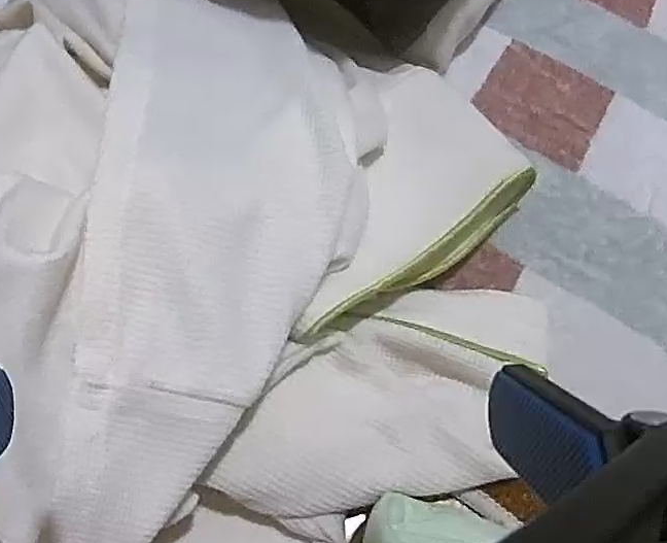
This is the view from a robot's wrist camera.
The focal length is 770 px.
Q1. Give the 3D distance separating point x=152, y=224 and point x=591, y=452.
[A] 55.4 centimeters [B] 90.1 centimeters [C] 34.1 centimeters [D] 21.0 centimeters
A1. [D]

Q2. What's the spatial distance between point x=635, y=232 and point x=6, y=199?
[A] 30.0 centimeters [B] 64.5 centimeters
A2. [A]

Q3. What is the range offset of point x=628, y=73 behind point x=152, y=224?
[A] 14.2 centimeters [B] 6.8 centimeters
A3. [A]

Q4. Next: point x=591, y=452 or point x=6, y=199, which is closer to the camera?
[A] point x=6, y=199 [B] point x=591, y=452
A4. [B]

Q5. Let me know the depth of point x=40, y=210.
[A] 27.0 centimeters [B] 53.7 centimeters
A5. [A]

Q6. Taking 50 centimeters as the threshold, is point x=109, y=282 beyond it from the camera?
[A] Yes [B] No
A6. [B]

